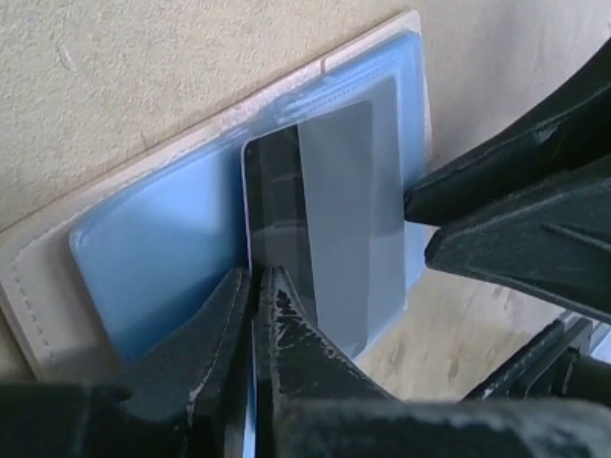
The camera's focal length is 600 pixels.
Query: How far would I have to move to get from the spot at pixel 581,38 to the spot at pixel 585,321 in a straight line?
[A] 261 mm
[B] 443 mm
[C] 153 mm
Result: A
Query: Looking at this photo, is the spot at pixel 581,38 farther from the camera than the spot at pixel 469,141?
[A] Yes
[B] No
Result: A
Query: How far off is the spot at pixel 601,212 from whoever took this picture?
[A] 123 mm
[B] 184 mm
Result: B
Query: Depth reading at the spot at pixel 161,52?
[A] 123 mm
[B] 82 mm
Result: A
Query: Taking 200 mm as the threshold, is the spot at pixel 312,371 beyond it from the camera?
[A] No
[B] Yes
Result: A
